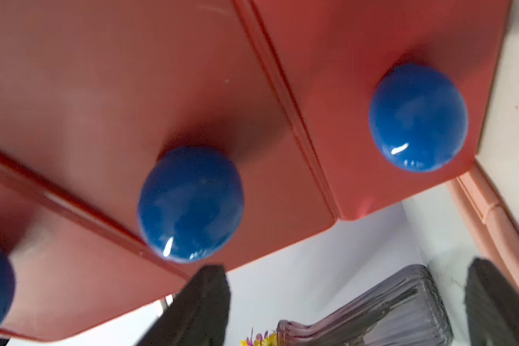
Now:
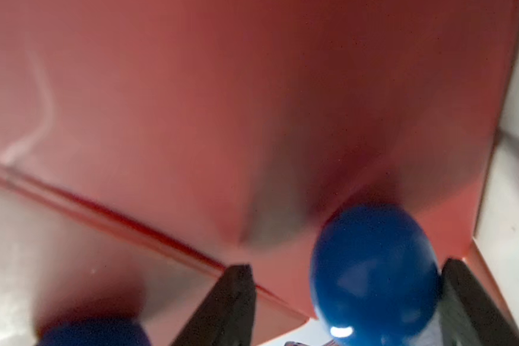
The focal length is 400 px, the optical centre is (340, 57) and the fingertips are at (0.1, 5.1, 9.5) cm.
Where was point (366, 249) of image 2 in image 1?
[414, 92]
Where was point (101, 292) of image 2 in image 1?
[218, 111]
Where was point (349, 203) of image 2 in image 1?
[402, 60]
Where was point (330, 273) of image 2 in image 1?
[386, 110]
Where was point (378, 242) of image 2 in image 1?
[423, 87]
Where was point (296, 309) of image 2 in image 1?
[331, 199]
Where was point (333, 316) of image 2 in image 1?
[390, 138]
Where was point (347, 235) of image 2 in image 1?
[399, 84]
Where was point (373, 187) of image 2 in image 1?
[420, 47]
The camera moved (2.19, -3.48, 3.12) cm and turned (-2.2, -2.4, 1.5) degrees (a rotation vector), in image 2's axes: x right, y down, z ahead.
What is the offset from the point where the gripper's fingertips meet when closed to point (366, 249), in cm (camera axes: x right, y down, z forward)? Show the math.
Match in image 1: (414, 92)
Lens distortion: small
Without the rotation = (414, 92) rotated by (2.2, 2.4, -1.5) degrees = (432, 75)
Parallax in y = 75 - 249 = -174 px
Pixels from centre = 75 - 57 = 18 px
Depth = (focal length * move down - pixels from centre * move ahead) / parallax = (400 * (-3.48) - 18 * 3.12) / (-174) = (-1392 - 56.16) / (-174) = -1448.16 / (-174) = 8.3 cm
Right of the camera ≈ 0.5 cm
Down from the camera ≈ 3.7 cm
Offset = (right, down, depth) - fingertips = (0.5, 3.7, 8.3) - (0.1, 5.1, 9.5) = (0.4, -1.4, -1.2) cm
If I closed now, would that point be between the fingertips? maybe
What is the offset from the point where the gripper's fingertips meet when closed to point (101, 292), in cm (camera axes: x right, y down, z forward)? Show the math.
Match in image 1: (218, 111)
Lens distortion: small
Without the rotation = (218, 111) rotated by (2.2, 2.4, -1.5) degrees = (238, 98)
Parallax in y = 98 - 292 = -194 px
Pixels from centre = 98 - 57 = 41 px
Depth = (focal length * move down - pixels from centre * move ahead) / parallax = (400 * (-3.48) - 41 * 3.12) / (-194) = (-1392 - 127.92) / (-194) = -1519.92 / (-194) = 7.8 cm
Right of the camera ≈ -4.7 cm
Down from the camera ≈ 4.3 cm
Offset = (right, down, depth) - fingertips = (-4.7, 4.3, 7.8) - (0.1, 5.1, 9.5) = (-4.8, -0.8, -1.7) cm
If I closed now, would that point be between the fingertips? maybe
